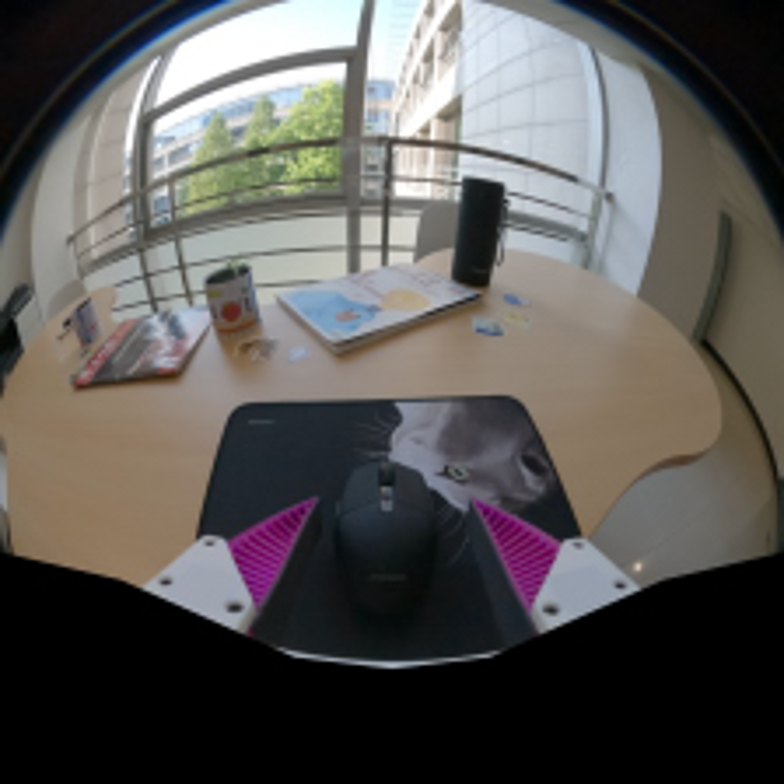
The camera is 211 millimetres above the table.
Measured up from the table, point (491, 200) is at 172 millimetres.
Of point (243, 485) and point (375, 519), point (375, 519) is higher.
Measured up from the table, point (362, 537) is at 41 millimetres.
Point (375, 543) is 42 millimetres above the table.
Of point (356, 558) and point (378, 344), point (356, 558) is higher.
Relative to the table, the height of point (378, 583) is 35 millimetres.
